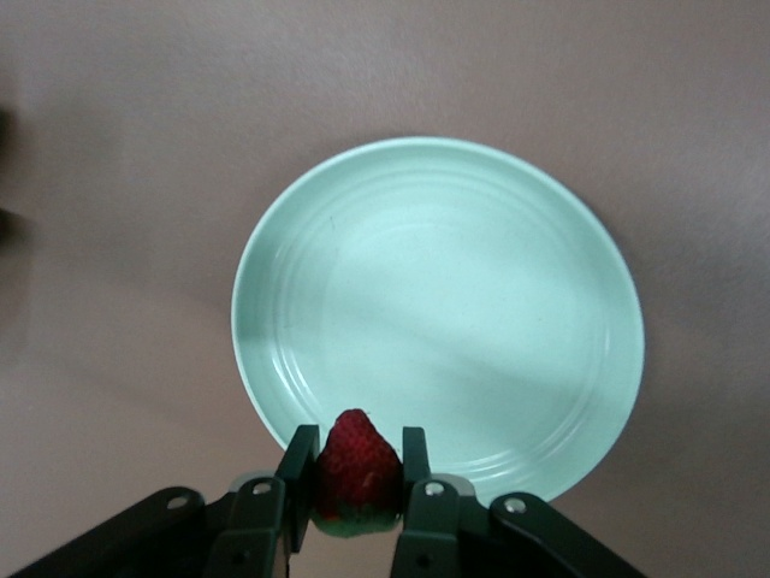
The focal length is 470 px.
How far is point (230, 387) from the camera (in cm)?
29.1
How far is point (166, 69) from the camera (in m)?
0.24
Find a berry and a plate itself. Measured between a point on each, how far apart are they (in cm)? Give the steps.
Berry: at (357, 473), depth ~ 13.2 cm
Plate itself: at (481, 302), depth ~ 23.4 cm
Gap in the image plane ~ 7.3 cm
Depth gap = 23.4 - 13.2 = 10.2 cm
Total distance = sqrt(gap in the image plane**2 + depth gap**2) = sqrt(7.3**2 + 10.2**2) = 12.5 cm
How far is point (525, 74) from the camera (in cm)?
20.4
